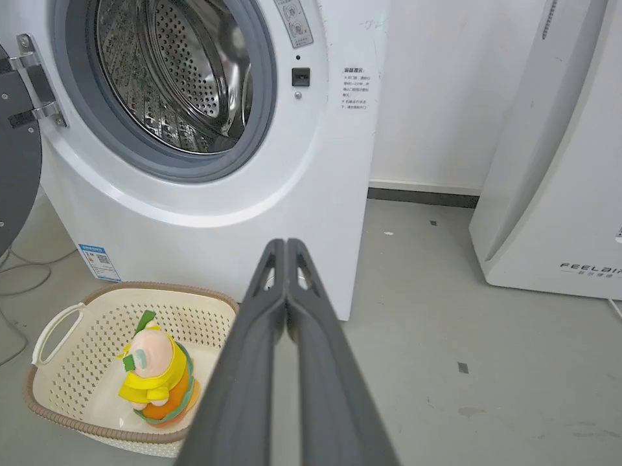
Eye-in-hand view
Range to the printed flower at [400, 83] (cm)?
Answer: Not visible.
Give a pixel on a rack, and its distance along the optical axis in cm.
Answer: No rack in this image.
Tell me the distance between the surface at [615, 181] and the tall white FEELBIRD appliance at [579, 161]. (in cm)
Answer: 7.3
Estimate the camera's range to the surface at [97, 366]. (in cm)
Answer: 54.5
